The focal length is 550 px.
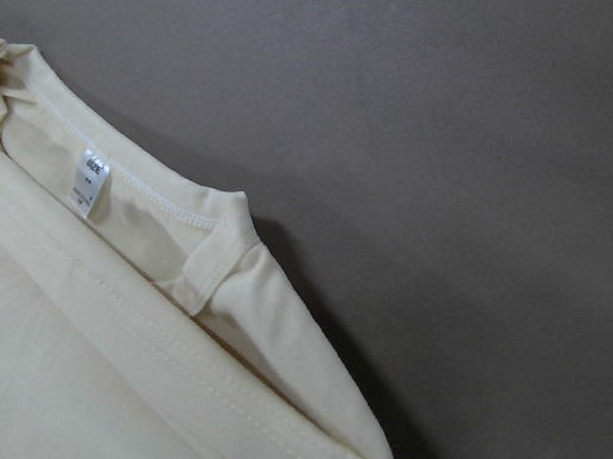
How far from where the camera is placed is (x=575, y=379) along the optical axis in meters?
0.168

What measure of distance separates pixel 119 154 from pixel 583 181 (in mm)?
183

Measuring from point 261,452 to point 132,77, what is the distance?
0.565 feet

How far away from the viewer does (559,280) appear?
0.171m

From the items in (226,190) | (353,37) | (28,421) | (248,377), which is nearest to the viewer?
(248,377)

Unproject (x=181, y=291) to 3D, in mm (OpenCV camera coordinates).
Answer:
(-48, 24, 212)

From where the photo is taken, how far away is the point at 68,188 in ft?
0.837

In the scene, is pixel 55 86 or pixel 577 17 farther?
pixel 55 86

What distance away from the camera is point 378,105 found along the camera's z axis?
0.202 metres

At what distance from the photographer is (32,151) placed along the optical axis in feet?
0.879

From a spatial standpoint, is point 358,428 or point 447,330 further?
point 447,330

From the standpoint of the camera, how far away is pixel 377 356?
0.196 meters

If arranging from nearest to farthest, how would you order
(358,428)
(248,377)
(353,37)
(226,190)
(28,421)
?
(358,428)
(248,377)
(353,37)
(226,190)
(28,421)

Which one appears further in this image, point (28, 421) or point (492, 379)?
point (28, 421)

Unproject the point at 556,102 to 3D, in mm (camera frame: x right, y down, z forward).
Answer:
(80, -41, 176)

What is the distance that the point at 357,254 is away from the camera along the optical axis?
201 millimetres

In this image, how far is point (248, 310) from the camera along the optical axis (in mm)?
190

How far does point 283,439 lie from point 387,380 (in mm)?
44

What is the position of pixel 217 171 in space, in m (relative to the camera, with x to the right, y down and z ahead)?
(-0.037, -0.024, 0.230)

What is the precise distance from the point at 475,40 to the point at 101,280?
0.169 metres

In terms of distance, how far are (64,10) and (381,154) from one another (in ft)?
0.596

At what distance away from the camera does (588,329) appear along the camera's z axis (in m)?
0.167

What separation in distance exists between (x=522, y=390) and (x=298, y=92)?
134 mm
